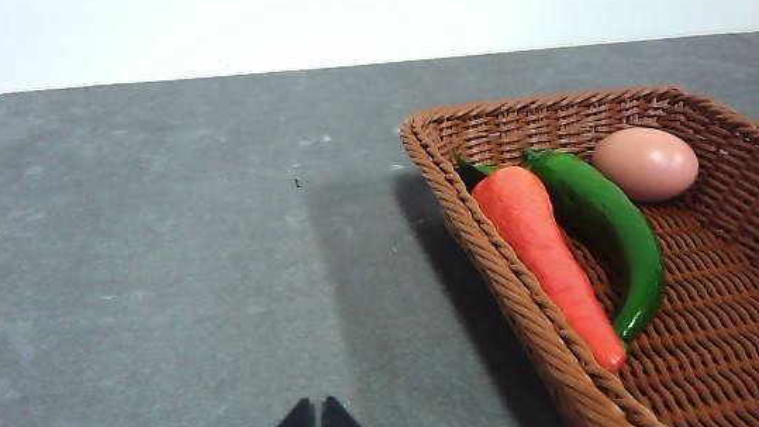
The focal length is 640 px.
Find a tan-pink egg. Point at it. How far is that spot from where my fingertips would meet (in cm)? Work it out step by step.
Where the fingertips would meet: at (324, 415), depth ≈ 12.3 cm
Tan-pink egg: at (647, 162), depth ≈ 38.0 cm
Forward = object depth - fingertip depth = 38.0 - 12.3 = 25.7 cm
Right of the fingertips ≈ 19.3 cm
Down from the fingertips ≈ -8.8 cm
Straight-line distance = √(forward² + right² + down²) = √(25.7² + 19.3² + (-8.8)²) = 33.3 cm
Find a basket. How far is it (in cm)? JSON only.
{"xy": [534, 310], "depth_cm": 23.5}
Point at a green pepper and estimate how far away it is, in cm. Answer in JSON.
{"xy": [611, 234], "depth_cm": 33.4}
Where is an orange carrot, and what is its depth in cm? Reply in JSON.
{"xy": [548, 254], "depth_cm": 30.5}
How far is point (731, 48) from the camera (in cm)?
68.9
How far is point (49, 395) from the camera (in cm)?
30.6
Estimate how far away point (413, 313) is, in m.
0.342
